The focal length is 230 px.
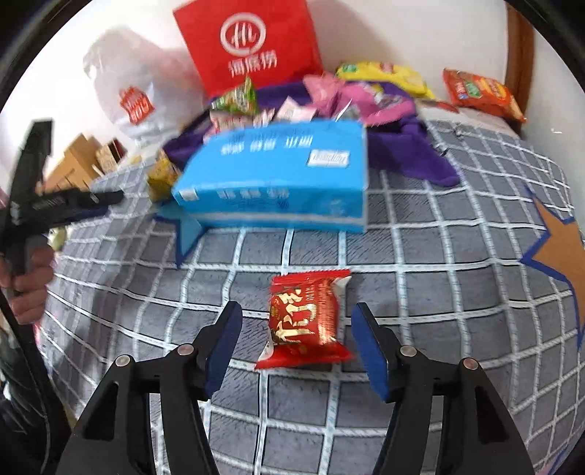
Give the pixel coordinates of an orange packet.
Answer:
(483, 93)

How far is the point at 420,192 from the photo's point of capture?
7.08 inches

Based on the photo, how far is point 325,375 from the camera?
0.384 ft

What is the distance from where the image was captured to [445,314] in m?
0.12

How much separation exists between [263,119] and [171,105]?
10.92 inches

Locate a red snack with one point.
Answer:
(305, 318)

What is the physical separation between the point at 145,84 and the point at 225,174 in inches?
15.07

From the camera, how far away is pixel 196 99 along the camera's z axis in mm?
366

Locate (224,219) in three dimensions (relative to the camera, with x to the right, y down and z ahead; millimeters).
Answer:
(-63, -25, 188)

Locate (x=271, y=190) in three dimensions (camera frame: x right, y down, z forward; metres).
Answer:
(-0.017, -0.038, 0.143)

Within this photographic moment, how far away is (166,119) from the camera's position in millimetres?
365

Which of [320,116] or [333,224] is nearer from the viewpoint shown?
[333,224]

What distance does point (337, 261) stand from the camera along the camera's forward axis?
0.531ft

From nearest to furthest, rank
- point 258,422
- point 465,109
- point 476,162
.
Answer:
point 258,422 → point 476,162 → point 465,109

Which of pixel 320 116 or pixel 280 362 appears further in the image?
pixel 320 116

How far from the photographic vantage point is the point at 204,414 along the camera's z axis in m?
0.12

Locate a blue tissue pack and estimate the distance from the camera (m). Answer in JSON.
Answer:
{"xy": [278, 183], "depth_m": 0.139}

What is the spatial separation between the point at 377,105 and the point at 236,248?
0.20 m

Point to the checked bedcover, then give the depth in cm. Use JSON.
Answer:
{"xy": [421, 292], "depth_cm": 13.6}

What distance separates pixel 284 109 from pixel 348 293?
246mm

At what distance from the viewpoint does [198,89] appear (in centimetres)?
35.6
